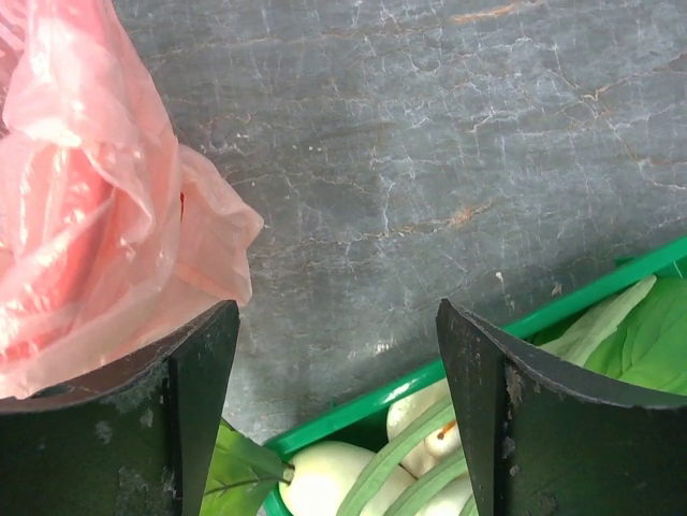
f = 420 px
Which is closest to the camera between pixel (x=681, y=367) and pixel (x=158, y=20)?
Pixel (x=681, y=367)

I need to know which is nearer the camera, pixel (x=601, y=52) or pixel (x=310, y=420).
Pixel (x=310, y=420)

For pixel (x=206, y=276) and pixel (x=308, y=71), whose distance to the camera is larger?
Pixel (x=308, y=71)

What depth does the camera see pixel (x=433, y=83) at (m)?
About 0.347 m

